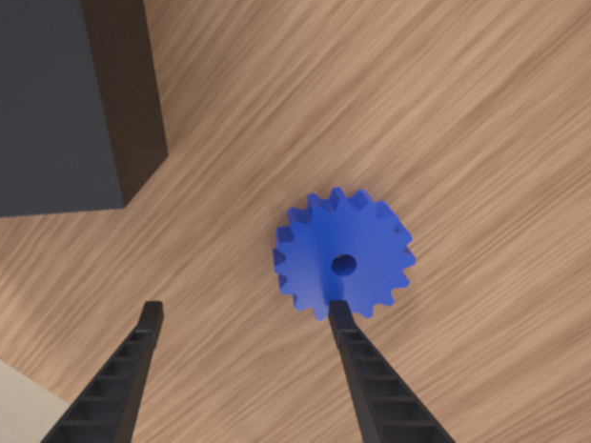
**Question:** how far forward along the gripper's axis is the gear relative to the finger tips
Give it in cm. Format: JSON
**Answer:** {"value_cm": 0.6}

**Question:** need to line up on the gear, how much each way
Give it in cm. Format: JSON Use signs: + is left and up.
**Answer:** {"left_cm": -3.4, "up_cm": 3.0}

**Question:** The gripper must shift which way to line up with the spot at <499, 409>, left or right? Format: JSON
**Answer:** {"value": "right"}

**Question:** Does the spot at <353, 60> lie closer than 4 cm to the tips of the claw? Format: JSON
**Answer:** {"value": false}

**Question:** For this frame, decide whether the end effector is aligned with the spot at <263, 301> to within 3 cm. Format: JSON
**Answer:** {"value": true}

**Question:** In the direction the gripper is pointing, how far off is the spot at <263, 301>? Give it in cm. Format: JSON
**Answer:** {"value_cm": 2.0}

